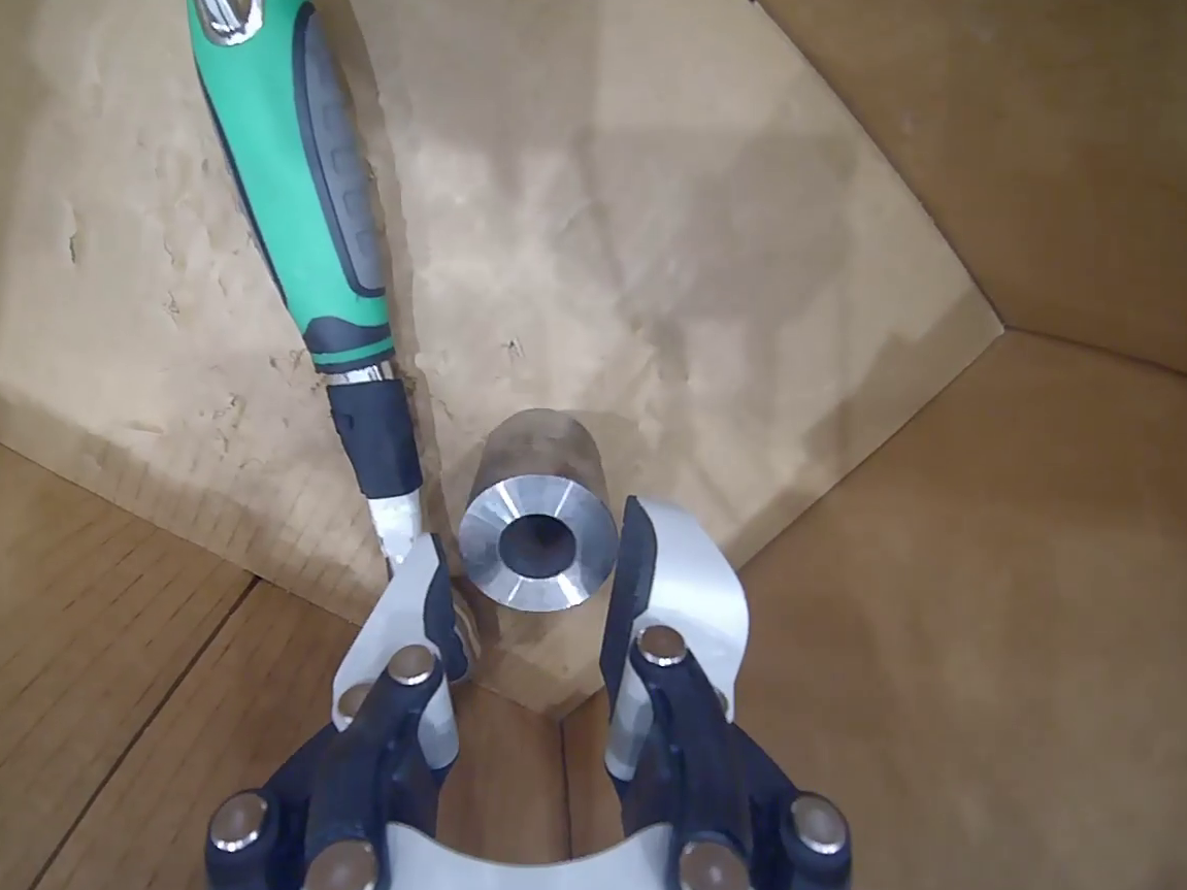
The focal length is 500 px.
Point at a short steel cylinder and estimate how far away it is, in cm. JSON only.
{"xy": [539, 541], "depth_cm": 12.7}
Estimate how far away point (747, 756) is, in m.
0.076
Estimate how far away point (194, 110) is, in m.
0.112
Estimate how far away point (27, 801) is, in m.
0.104
